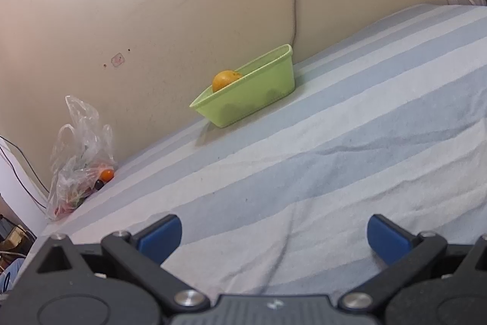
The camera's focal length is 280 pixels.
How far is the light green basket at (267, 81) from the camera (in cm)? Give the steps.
Actual span ≈ 15.1 cm
Opposite edges: (201, 114), (292, 66)
Apparent span = sqrt((292 - 201)^2 + (114 - 66)^2) = 103 px
Depth = focal length * actual span / apparent span = 280 * 15.1 / 103 = 41.0 cm
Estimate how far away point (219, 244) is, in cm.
20.8
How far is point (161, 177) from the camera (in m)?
0.39
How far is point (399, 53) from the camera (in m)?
0.32
